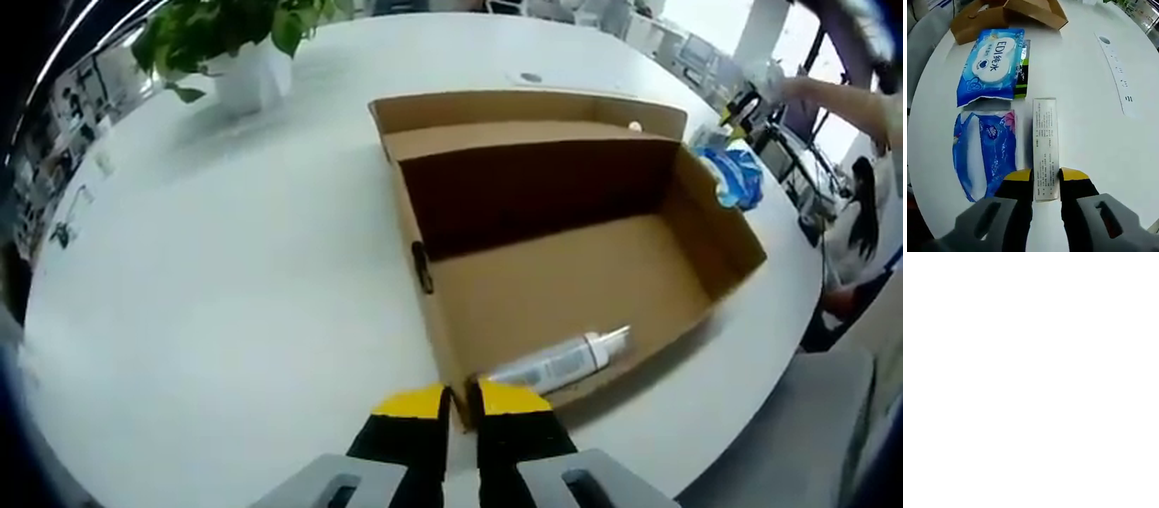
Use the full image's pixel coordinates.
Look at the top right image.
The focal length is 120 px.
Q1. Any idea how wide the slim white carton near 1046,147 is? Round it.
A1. 0.03 metres

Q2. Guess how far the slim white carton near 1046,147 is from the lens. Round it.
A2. 0.12 metres

